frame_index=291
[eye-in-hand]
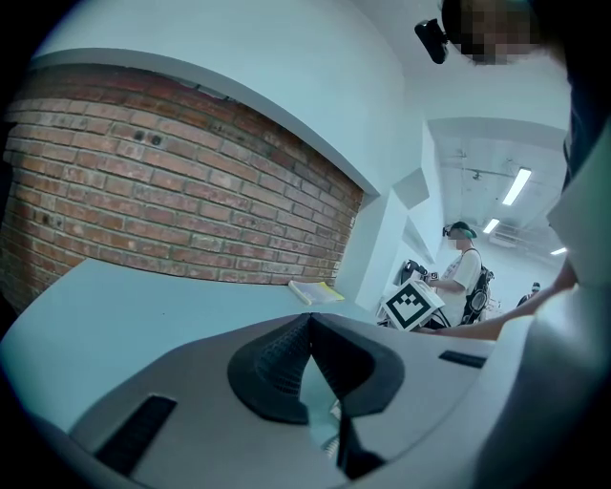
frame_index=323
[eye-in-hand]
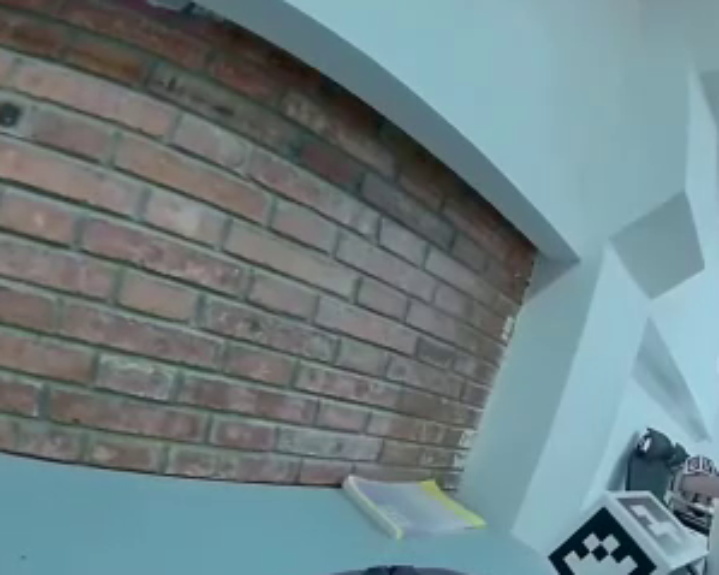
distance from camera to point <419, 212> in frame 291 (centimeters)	133.1
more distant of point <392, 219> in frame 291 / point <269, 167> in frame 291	point <392, 219> in frame 291
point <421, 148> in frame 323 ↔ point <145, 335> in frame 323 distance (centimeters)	59.1
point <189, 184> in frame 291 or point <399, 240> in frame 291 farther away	point <399, 240> in frame 291
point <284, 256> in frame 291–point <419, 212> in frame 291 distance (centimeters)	153.3
